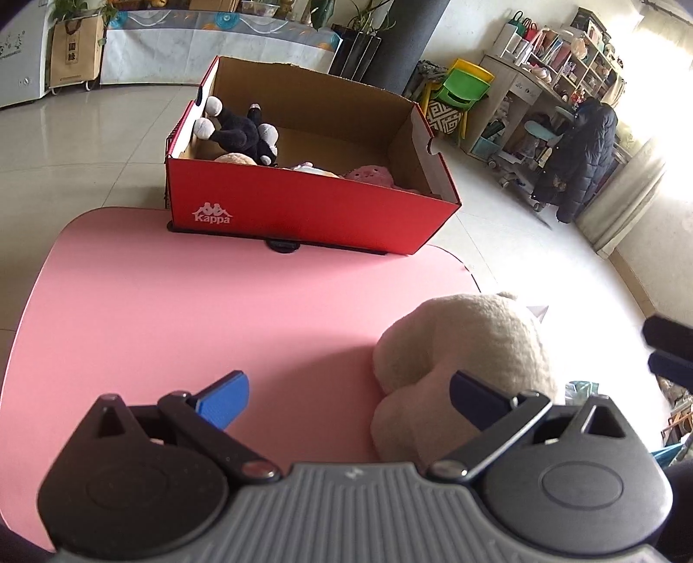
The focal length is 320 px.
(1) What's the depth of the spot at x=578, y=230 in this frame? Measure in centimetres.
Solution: Roughly 200.3 cm
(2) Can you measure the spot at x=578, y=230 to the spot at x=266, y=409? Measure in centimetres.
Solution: Roughly 257.7 cm
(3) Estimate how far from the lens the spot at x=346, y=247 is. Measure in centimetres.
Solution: Roughly 41.3 cm
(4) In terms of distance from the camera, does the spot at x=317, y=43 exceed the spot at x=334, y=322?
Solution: Yep
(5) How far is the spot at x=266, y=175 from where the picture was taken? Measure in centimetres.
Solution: Roughly 28.1 cm
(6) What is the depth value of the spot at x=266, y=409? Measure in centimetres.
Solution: Roughly 25.2 cm
